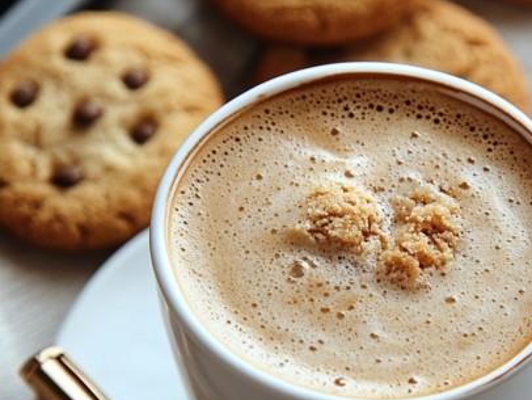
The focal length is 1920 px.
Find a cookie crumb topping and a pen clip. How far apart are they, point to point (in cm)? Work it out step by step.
Cookie crumb topping: at (395, 240), depth ≈ 37.5 cm
Pen clip: at (93, 399), depth ≈ 41.3 cm
Offset in the image plane ≈ 7.1 cm
Depth offset = 41.3 − 37.5 = 3.8 cm
Straight-line distance = √(offset in the image plane² + depth offset²) = √(7.1² + 3.8²) = 8.1 cm
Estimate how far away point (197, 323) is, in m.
0.365
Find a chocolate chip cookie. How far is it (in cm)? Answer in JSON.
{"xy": [422, 46], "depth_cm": 49.0}
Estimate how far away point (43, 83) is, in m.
0.486
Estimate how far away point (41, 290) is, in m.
0.471
